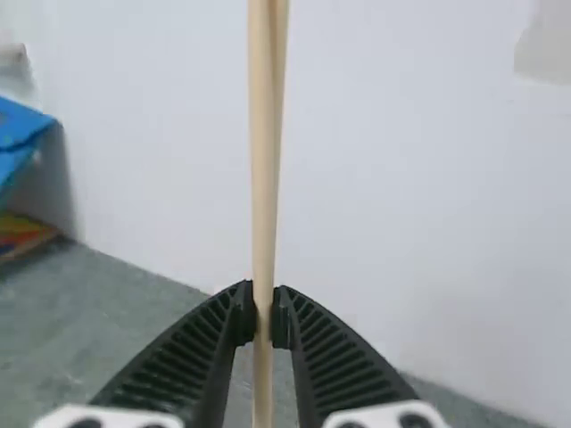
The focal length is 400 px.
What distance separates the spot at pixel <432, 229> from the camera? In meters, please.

0.376

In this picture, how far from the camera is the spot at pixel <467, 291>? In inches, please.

15.4

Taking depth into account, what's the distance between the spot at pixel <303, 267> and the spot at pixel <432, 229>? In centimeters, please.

15.1

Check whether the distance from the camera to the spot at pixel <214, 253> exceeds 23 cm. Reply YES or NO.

YES

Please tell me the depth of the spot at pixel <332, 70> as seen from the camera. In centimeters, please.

34.6

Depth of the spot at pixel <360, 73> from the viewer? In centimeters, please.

33.7

